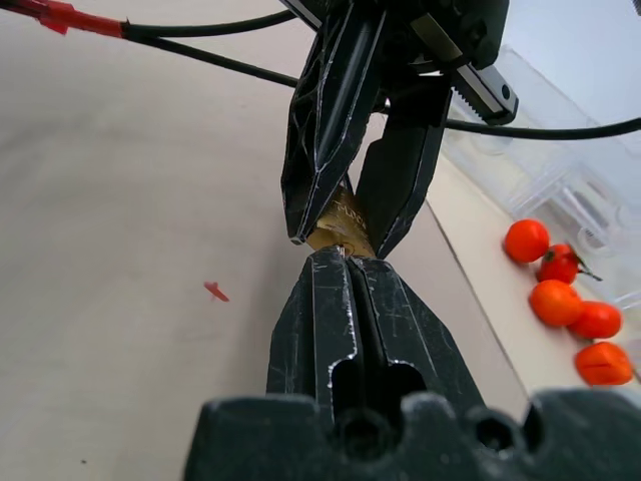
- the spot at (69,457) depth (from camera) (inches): 5.3
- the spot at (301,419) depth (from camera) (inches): 2.0
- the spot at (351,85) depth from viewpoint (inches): 4.3
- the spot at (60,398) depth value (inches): 5.7
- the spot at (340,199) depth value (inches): 4.7
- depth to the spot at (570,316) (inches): 13.4
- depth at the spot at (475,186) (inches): 19.4
